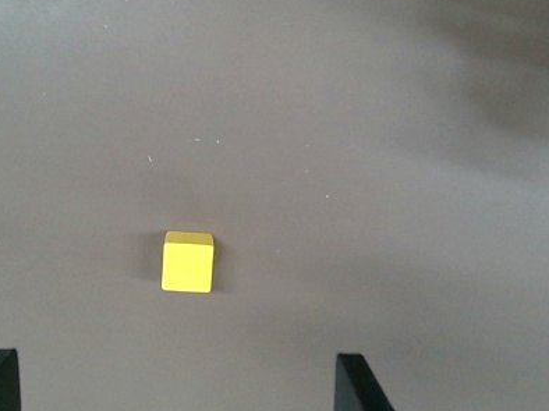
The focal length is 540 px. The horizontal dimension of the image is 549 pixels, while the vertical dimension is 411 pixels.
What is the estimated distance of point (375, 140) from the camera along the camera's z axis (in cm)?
57.5

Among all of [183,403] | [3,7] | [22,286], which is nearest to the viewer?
[3,7]

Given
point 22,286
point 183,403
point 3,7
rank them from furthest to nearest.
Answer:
point 183,403 → point 22,286 → point 3,7

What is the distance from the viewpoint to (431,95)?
1.873ft

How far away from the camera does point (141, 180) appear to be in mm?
559

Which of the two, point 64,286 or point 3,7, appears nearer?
point 3,7

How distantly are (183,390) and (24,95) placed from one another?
1.209 feet

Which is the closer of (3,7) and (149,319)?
(3,7)

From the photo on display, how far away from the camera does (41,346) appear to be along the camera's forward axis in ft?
1.929

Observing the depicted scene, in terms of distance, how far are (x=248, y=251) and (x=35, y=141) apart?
10.00 inches

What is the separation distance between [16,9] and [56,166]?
165 millimetres

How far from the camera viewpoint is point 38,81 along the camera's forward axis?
0.525 m

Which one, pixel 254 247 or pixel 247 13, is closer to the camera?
pixel 247 13

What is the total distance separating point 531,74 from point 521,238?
0.176 meters

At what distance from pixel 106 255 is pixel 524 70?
0.480 meters

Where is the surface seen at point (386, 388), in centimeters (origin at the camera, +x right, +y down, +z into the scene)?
(12.5, 20.6, 64.0)

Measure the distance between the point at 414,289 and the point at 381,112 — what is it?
0.199 m

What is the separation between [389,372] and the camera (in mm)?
636

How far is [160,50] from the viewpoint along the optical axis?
0.531 metres

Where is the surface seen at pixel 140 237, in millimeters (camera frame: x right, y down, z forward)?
(-145, 34, 572)

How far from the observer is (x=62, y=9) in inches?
20.14

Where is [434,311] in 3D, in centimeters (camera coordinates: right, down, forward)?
(17.5, 11.6, 62.5)

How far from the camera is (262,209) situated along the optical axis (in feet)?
1.901
